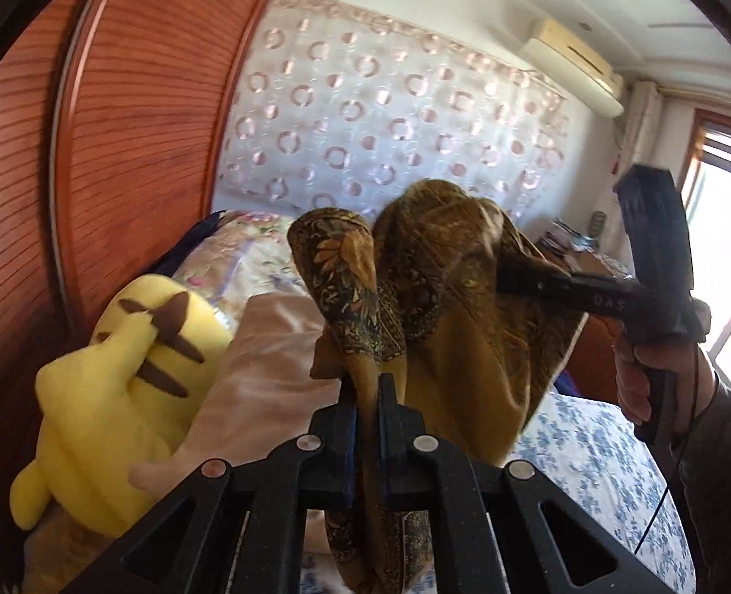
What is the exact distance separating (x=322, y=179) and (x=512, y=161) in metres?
1.28

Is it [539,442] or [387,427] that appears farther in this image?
[539,442]

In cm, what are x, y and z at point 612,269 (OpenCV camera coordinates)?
(155.0, -19.2, 147.9)

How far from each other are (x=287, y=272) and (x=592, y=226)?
7.522 feet

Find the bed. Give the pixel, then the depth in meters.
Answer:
(592, 468), 0.287 meters

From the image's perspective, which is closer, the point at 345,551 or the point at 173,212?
the point at 345,551

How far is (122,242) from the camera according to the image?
0.55 metres

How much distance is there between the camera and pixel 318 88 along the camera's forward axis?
155.0cm

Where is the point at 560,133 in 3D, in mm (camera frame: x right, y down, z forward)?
(1385, -1184, 1657)

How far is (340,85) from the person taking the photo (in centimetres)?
155.1

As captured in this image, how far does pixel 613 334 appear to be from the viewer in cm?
126.3

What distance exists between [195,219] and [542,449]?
1156 mm

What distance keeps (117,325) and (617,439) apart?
0.76 meters

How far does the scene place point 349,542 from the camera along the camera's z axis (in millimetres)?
90

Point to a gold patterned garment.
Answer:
(442, 322)

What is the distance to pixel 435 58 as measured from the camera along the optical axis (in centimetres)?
145.9

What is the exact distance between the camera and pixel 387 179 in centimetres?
187.2

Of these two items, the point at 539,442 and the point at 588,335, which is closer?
the point at 539,442

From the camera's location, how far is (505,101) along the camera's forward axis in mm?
1580

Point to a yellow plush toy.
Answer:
[111,407]
